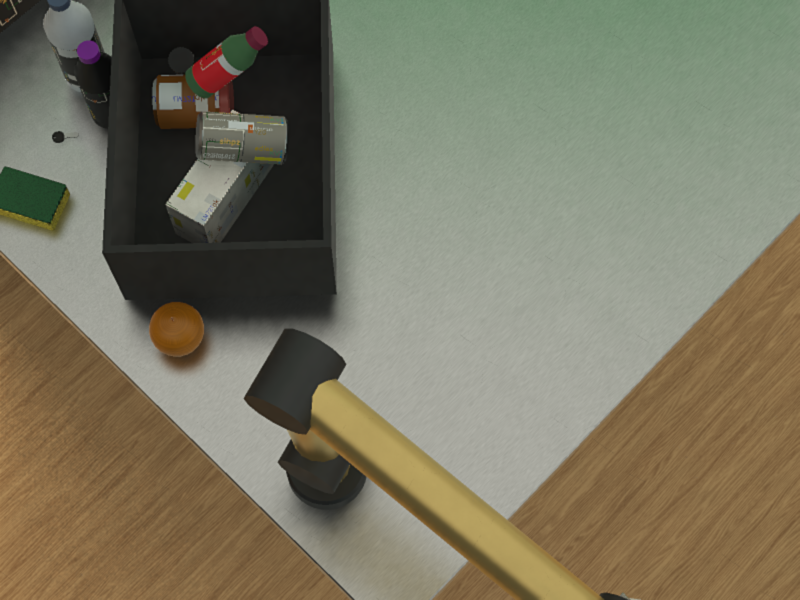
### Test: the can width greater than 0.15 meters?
no

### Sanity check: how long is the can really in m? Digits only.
0.12

